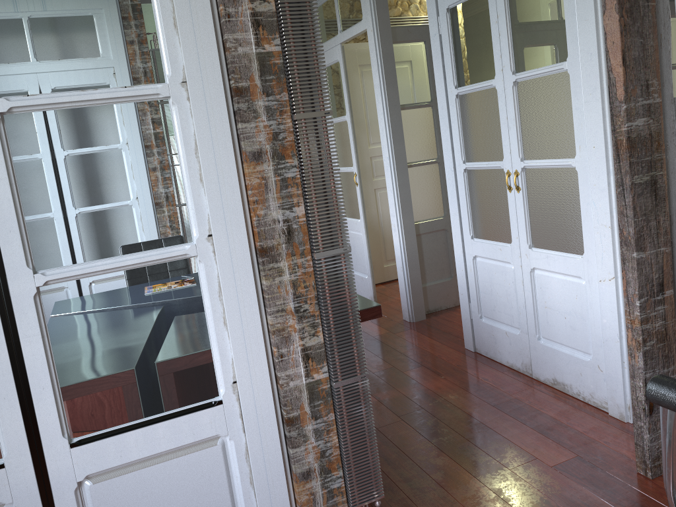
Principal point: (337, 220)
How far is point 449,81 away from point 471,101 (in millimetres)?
211

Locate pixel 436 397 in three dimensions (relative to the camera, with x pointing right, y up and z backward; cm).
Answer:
(52, -94, -310)

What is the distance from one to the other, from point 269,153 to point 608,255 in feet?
5.46

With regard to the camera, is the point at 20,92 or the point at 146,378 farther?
the point at 146,378

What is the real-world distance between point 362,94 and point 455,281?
199 cm

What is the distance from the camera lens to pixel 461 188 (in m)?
3.48

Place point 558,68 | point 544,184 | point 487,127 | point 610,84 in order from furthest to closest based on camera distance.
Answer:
1. point 487,127
2. point 544,184
3. point 558,68
4. point 610,84

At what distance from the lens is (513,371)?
10.8ft

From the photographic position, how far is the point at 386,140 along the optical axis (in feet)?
13.9

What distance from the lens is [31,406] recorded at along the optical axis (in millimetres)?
1468

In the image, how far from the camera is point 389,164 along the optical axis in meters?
4.25

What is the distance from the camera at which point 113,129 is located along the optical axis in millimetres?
1510

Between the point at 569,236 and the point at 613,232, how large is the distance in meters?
0.28

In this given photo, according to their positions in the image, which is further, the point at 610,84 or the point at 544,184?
the point at 544,184

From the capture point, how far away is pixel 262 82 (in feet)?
5.29

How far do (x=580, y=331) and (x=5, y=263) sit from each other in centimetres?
244

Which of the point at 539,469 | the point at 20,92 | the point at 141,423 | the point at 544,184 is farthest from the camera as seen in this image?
the point at 544,184

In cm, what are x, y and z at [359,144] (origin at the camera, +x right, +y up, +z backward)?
(20, 71, -548)

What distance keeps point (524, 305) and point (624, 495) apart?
114 centimetres

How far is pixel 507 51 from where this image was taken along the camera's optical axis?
2899 mm

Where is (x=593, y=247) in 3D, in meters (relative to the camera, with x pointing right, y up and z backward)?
(1.14, -0.12, -2.61)

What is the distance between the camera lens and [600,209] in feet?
8.28

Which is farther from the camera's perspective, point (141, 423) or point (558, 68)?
point (558, 68)
